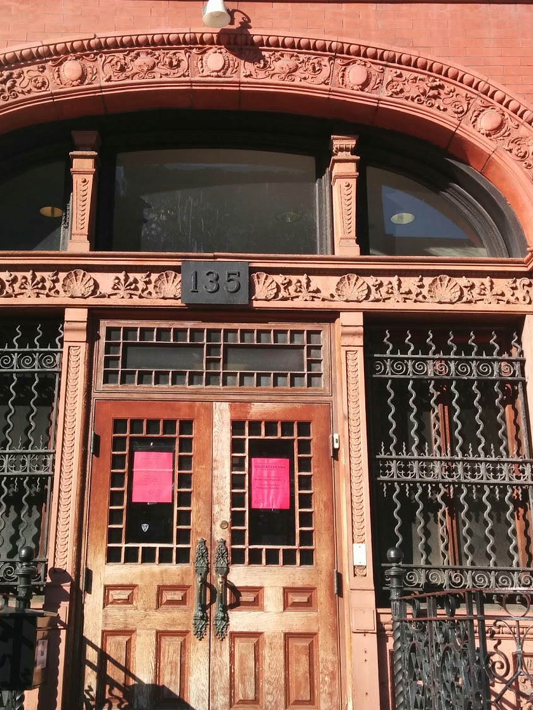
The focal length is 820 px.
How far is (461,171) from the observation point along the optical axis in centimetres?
769

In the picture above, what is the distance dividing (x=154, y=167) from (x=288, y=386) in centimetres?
255

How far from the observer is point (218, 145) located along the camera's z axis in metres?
7.93

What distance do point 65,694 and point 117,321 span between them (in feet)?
9.79

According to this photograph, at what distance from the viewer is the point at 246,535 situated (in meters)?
6.52

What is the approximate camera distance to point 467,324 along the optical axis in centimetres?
727

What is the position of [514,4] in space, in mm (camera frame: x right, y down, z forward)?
(2290, -3252, 7731)

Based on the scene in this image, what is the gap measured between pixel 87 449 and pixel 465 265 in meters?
3.57

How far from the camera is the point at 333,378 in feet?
22.9

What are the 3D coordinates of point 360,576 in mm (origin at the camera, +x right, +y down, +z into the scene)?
(720, 1702, 6390)

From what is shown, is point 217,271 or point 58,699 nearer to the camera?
point 58,699

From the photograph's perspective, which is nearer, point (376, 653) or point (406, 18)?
point (376, 653)

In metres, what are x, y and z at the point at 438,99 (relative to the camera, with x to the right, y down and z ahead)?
(1.53, -2.28, 7.41)

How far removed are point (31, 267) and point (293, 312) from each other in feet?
7.49

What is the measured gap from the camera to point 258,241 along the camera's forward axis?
7.55 metres

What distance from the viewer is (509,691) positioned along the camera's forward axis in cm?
612

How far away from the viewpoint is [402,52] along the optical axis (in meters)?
7.50

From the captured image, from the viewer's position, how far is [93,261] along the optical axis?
6.96 metres

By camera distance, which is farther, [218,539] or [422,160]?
[422,160]

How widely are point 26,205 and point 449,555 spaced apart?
4866mm

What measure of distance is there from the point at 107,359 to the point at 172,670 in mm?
2538
